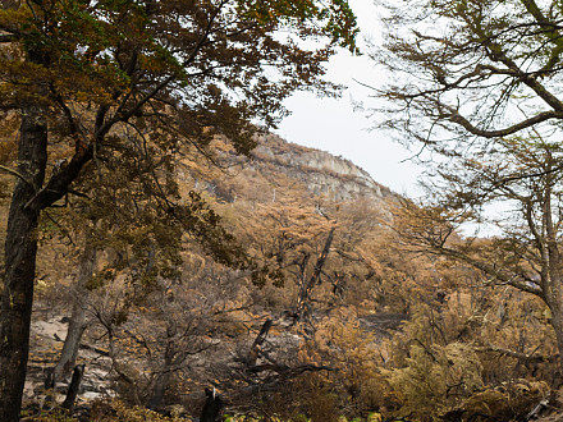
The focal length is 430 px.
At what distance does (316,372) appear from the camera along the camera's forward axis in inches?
350

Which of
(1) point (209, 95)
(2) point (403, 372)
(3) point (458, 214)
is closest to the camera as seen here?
(1) point (209, 95)

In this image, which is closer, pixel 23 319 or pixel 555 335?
pixel 23 319

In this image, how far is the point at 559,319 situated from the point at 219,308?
8514mm

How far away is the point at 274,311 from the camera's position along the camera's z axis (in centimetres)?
1739

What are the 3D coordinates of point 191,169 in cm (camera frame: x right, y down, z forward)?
(-191, -90, 1049)

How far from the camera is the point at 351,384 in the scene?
9896 mm

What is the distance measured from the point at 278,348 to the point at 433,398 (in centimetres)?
467

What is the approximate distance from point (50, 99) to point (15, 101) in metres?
0.62

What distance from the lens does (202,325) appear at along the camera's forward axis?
9.27 metres

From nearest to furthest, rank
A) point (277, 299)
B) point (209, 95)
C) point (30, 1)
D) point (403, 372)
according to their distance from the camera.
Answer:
point (30, 1)
point (209, 95)
point (403, 372)
point (277, 299)

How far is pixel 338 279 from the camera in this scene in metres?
25.3

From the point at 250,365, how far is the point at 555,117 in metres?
8.37

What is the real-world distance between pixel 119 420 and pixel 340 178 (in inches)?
2391

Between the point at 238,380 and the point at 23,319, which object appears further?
the point at 238,380

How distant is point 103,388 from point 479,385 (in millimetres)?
8878

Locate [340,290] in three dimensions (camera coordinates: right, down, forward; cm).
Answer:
(366, 477, 2489)

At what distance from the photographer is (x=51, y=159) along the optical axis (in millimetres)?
11798

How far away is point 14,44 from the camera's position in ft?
23.9

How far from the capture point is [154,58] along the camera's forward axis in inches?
188

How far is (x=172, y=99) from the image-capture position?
21.4 feet

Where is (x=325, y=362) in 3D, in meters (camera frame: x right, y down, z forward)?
(1.12, 3.67, 10.13)

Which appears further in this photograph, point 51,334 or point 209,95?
point 51,334
